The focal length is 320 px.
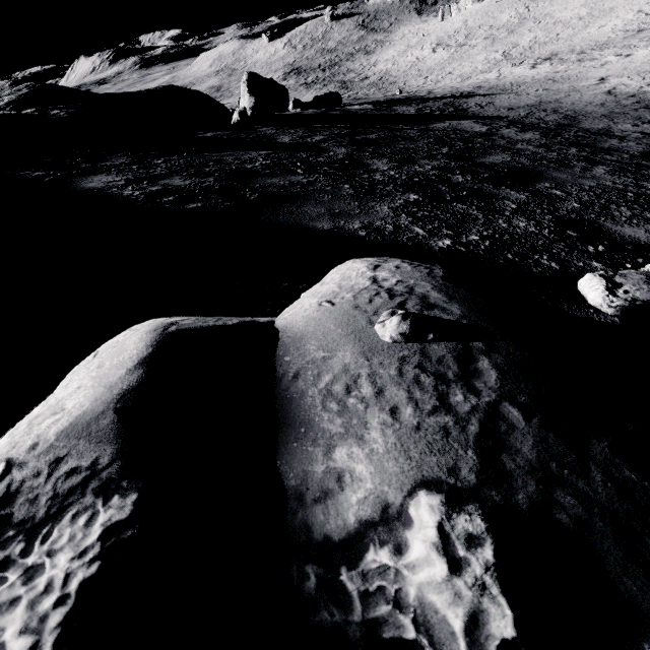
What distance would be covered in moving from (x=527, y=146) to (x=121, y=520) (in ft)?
32.0

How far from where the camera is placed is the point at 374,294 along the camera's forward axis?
3.77 feet

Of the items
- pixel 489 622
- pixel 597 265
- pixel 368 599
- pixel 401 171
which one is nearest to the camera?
pixel 489 622

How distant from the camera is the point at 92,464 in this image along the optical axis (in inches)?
24.5

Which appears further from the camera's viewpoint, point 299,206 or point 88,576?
point 299,206

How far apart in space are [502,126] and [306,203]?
11250 millimetres

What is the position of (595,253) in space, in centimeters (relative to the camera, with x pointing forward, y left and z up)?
(255, -213, 56)

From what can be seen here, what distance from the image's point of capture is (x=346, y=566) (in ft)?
1.63

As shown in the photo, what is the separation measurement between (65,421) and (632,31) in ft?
159

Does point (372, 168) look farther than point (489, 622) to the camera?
Yes

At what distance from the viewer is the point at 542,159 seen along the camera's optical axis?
6102mm

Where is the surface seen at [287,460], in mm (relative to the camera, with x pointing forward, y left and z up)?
(657, 75, -274)

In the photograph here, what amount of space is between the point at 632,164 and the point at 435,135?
493 cm

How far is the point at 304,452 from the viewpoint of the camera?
0.66m

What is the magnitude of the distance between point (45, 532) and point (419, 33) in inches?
3812

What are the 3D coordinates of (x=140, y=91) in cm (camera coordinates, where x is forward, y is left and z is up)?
(1409, 799, 1011)

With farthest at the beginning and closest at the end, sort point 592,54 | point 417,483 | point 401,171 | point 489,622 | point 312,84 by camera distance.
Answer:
1. point 312,84
2. point 592,54
3. point 401,171
4. point 417,483
5. point 489,622

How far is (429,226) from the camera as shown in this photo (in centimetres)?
293

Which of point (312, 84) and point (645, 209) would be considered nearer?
point (645, 209)

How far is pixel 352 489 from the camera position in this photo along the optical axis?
22.8 inches

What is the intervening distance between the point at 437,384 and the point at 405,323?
227mm

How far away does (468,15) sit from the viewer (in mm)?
58312

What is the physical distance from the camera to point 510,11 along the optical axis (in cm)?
5256
